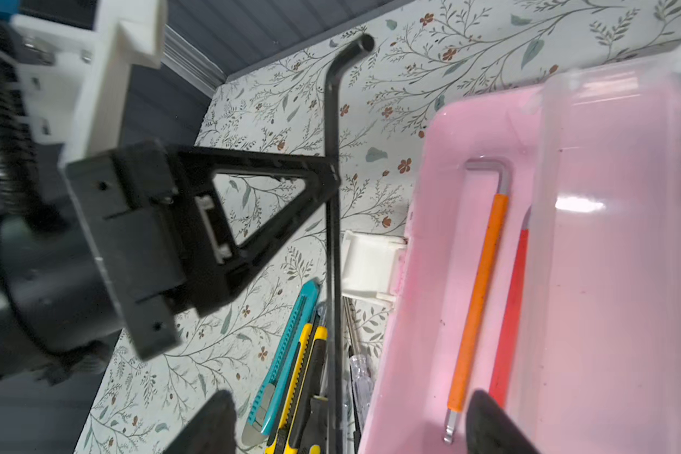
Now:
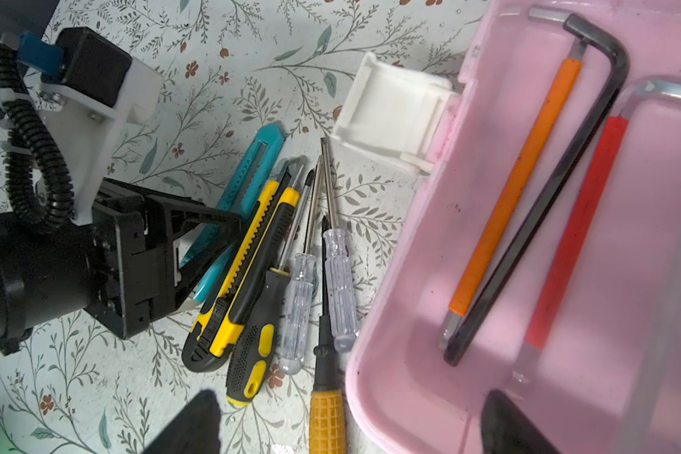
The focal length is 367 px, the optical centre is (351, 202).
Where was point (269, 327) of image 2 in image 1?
[315, 447]
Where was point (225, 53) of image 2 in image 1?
hidden
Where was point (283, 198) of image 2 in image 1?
[317, 335]
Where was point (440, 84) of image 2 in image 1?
[394, 241]
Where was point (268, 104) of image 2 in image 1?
[304, 264]
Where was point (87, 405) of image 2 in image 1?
out of view
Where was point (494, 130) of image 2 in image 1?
[459, 255]
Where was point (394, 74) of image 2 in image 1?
[367, 238]
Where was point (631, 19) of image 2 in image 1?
[534, 157]
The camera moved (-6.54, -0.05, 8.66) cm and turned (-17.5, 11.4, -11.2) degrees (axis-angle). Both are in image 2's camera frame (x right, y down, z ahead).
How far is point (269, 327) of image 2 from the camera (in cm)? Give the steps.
In image 1: (315, 447)
Lens distortion: small, but non-square pixels can throw off triangulation
Depth by eye: about 24.6 cm
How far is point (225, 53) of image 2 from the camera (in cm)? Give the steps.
In image 1: hidden, so can't triangulate
Depth by eye: about 34.8 cm
